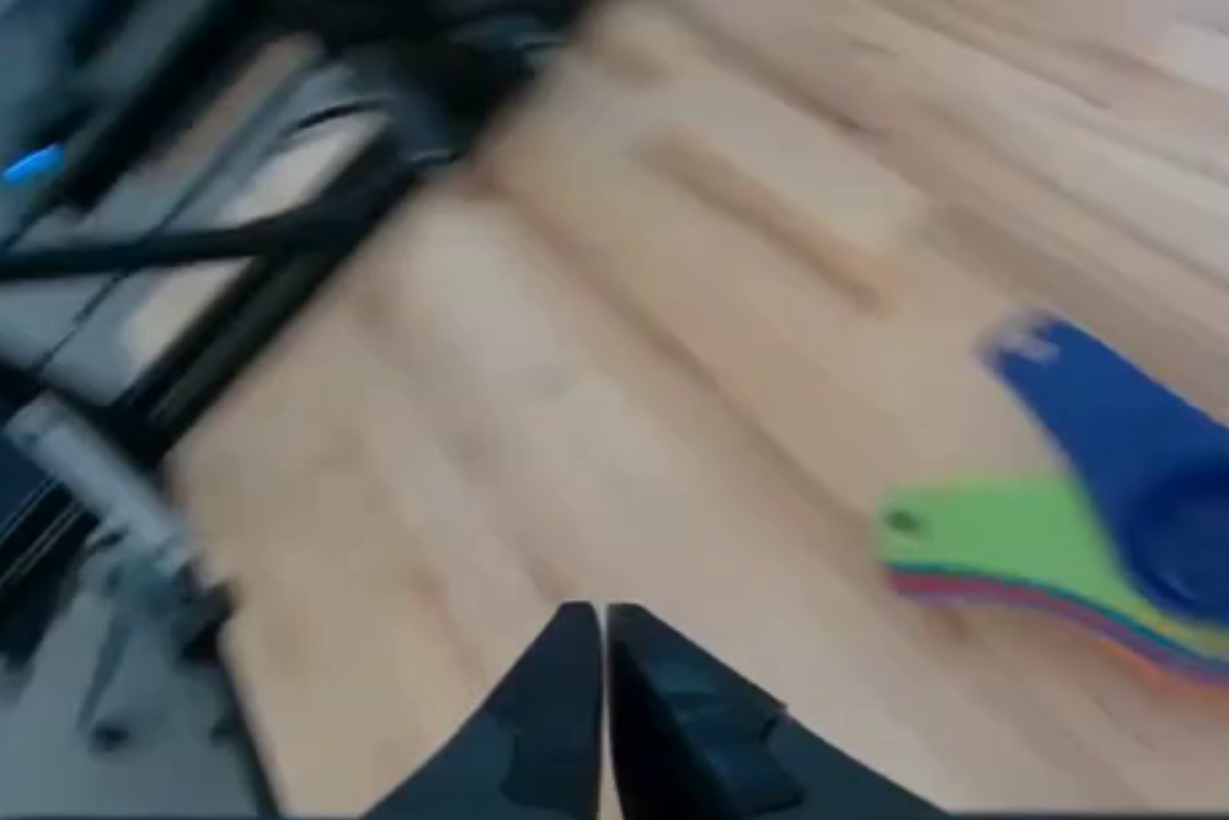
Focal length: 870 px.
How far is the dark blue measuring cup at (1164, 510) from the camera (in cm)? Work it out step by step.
Real span ≈ 5.3 cm
Endpoints: (1128, 573), (1215, 423)
Apparent span = √((1215 − 1128)² + (573 − 423)²) = 173 px
Depth = focal length × real span / apparent span = 870 × 5.3 / 173 = 26.7 cm
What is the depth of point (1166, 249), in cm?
34.9
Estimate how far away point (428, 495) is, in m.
0.517
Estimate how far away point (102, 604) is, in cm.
203.7
